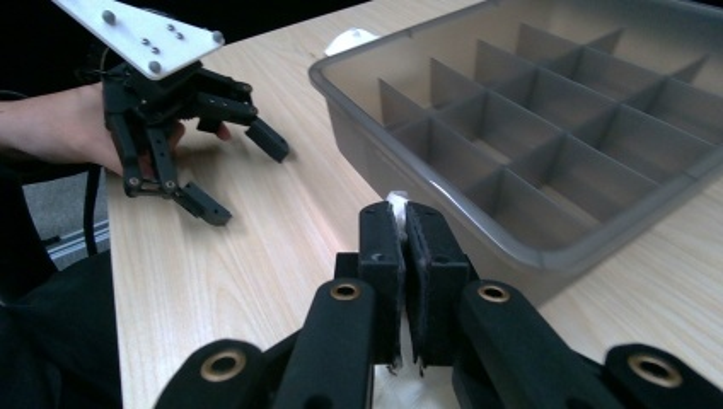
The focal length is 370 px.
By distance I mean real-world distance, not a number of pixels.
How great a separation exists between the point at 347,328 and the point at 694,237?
290 mm

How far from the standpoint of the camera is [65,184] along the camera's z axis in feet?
3.528

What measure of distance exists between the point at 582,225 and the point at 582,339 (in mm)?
66

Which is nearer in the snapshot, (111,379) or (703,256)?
(703,256)

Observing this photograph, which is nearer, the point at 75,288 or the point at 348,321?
the point at 348,321

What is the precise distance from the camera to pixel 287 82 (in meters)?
0.426

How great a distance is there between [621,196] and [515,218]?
6.7 centimetres

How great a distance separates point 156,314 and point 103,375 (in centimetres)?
12.2

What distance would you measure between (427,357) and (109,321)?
350 mm

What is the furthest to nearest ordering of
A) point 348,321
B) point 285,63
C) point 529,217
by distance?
point 285,63, point 529,217, point 348,321

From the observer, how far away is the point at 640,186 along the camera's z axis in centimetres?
22.4

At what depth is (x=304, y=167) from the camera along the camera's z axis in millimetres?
326

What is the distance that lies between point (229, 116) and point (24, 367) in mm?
242

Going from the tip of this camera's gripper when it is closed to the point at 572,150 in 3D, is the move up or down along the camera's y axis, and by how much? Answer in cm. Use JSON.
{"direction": "up", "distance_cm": 4.3}

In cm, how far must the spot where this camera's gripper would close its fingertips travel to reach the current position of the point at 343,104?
15.3

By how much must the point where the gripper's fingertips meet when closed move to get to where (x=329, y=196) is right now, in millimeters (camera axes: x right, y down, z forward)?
(-34, -12, 188)

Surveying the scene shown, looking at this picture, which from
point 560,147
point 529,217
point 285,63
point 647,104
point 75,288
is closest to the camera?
point 529,217

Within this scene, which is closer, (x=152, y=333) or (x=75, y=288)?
(x=152, y=333)

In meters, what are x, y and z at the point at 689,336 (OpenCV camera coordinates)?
(0.182, 0.074, 0.204)

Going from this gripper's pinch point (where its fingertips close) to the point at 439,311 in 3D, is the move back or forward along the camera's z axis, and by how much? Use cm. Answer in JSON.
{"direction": "back", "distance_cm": 3.8}

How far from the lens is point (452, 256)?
75 mm

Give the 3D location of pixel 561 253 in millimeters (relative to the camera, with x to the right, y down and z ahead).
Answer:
(85, 21, 156)

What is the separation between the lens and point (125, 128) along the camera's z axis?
0.259 meters

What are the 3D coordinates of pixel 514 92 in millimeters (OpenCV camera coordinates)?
(136, -99, 327)

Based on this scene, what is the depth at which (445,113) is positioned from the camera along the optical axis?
0.291 m

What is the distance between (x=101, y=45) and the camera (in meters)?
0.238

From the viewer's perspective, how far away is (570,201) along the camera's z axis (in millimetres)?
275
